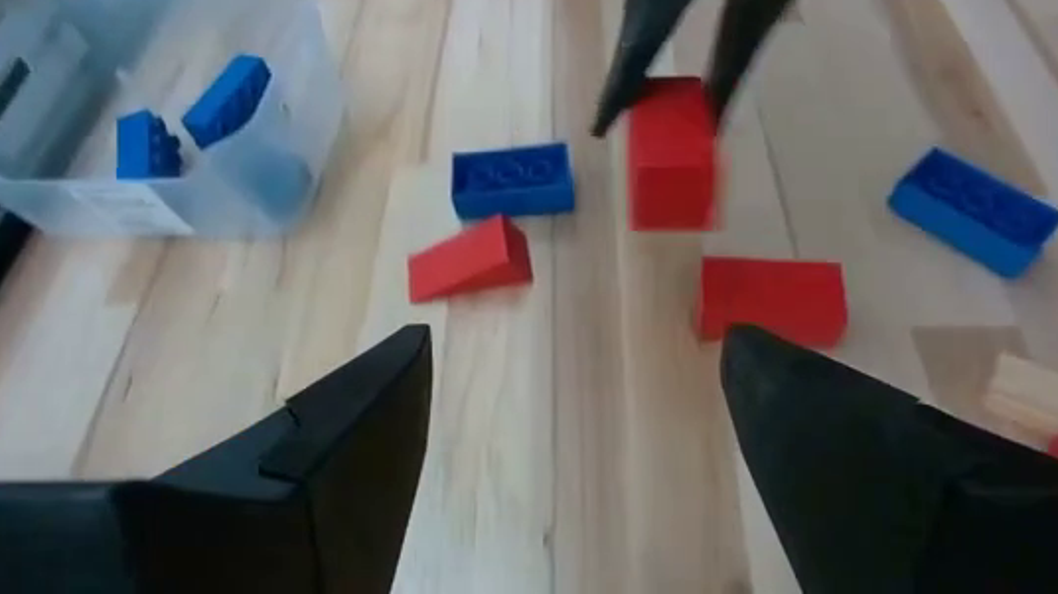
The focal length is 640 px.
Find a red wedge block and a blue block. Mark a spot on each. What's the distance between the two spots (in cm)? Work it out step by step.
Red wedge block: pixel (672, 158), depth ≈ 21.7 cm
Blue block: pixel (952, 198), depth ≈ 30.6 cm
Difference across the image ≈ 15.8 cm
Depth difference = 30.6 - 21.7 = 8.9 cm
Total distance = sqrt(difference across the image^2 + depth difference^2) = sqrt(15.8^2 + 8.9^2) = 18.1 cm
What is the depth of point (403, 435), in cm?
8.7
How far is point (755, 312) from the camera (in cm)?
27.7
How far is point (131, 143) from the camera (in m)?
0.37
